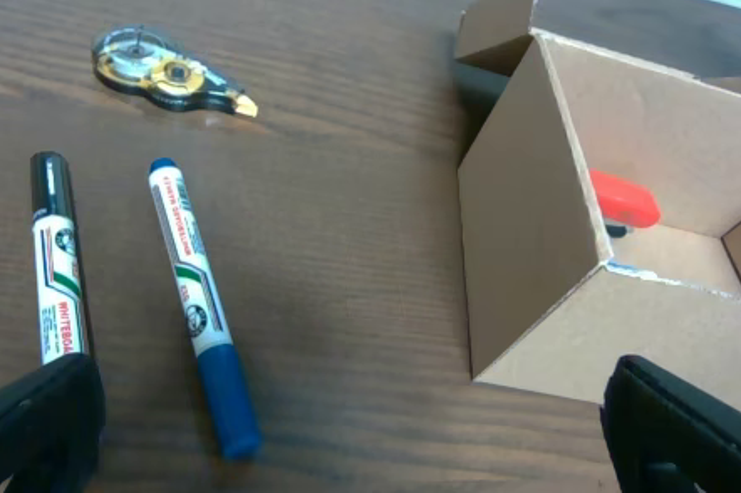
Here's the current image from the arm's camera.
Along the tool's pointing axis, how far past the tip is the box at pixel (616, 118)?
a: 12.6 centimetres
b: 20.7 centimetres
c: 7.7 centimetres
b
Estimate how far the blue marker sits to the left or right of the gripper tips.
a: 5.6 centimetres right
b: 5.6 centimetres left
b
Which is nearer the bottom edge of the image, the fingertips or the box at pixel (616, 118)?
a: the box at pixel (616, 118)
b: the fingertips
b
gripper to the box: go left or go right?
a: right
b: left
a
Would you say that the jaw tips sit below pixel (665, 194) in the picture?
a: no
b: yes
b
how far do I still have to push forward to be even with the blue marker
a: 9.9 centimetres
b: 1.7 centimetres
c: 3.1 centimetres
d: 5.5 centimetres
a
